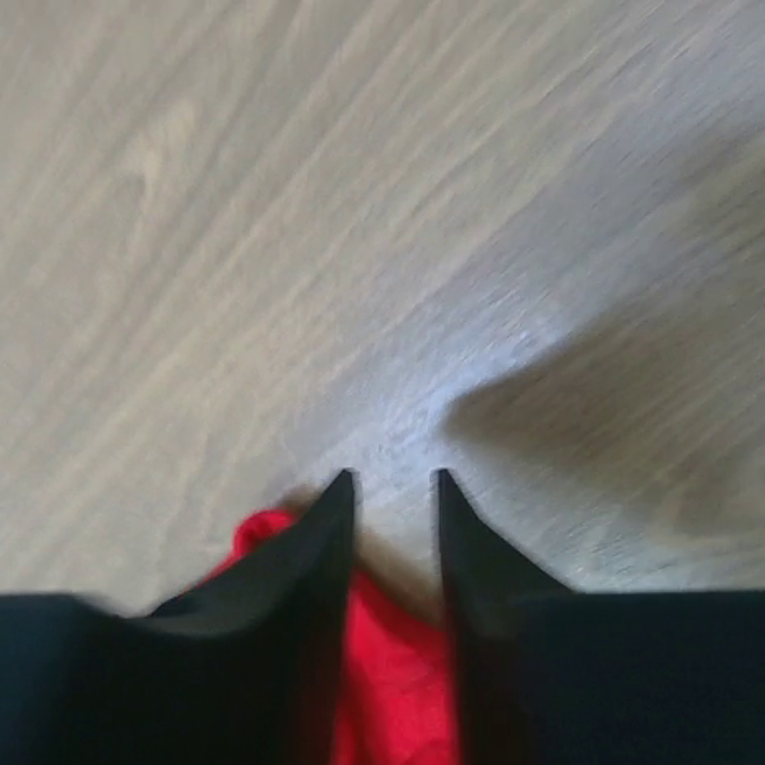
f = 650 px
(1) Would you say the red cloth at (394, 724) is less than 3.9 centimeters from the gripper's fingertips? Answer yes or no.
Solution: No.
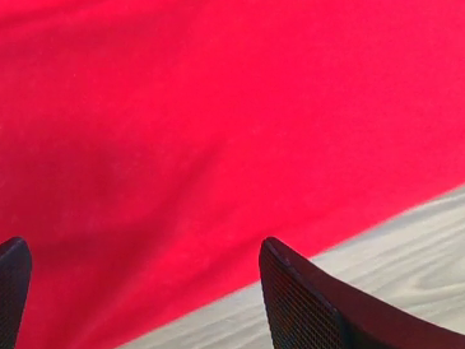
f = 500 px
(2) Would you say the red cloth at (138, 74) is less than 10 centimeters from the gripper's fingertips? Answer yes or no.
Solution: Yes.
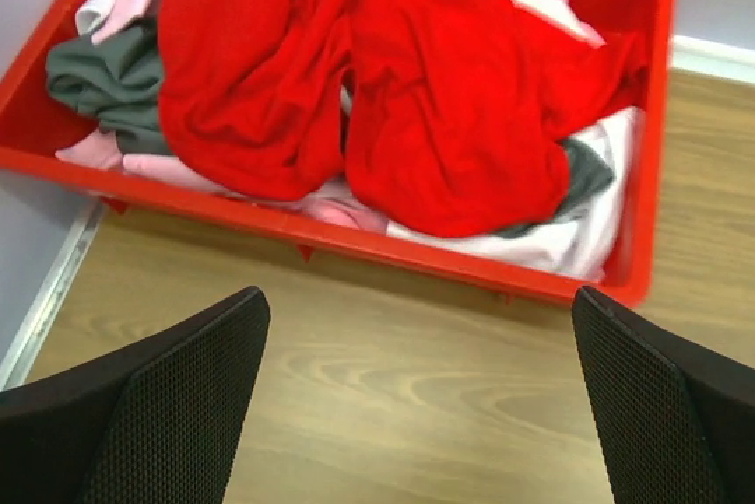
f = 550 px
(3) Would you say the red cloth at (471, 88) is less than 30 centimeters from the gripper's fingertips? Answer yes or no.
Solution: Yes.
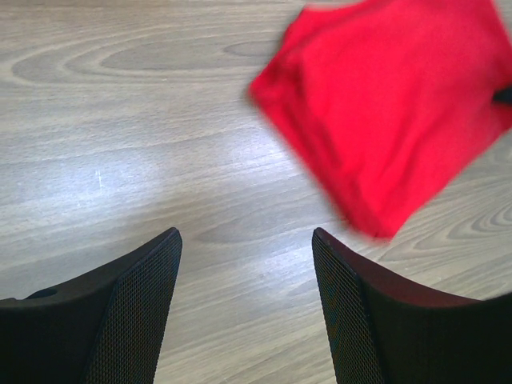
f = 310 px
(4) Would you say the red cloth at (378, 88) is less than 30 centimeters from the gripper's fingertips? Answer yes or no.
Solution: Yes.
